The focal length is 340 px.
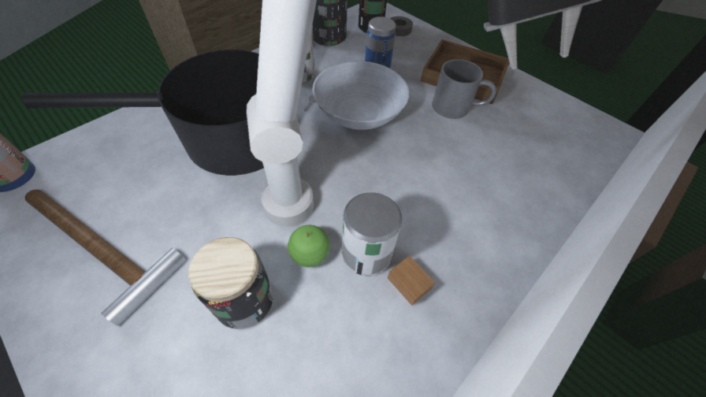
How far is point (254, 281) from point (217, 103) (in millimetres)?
440

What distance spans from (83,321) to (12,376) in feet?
0.265

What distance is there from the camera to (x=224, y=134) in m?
0.514

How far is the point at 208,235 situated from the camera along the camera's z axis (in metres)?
0.525

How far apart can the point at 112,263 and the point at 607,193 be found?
2.421 feet

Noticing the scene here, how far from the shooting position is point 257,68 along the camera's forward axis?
63.4 cm

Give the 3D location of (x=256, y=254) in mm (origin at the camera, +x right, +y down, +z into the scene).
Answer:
(-114, 66, 407)

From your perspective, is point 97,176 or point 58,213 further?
point 97,176

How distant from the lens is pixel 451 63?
683 millimetres

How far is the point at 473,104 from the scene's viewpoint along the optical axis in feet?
2.306

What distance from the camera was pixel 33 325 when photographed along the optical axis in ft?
1.442

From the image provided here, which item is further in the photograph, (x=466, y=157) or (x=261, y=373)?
(x=466, y=157)

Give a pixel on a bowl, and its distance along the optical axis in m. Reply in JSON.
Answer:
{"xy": [360, 94], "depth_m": 0.726}

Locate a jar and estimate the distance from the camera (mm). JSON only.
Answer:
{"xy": [380, 41], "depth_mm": 716}

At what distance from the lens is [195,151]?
1.837 ft

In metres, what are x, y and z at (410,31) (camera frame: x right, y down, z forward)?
(0.149, -0.431, 0.885)

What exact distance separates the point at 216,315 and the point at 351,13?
84.7 cm

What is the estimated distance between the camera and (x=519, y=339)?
334 mm

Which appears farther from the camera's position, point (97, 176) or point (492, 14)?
point (97, 176)
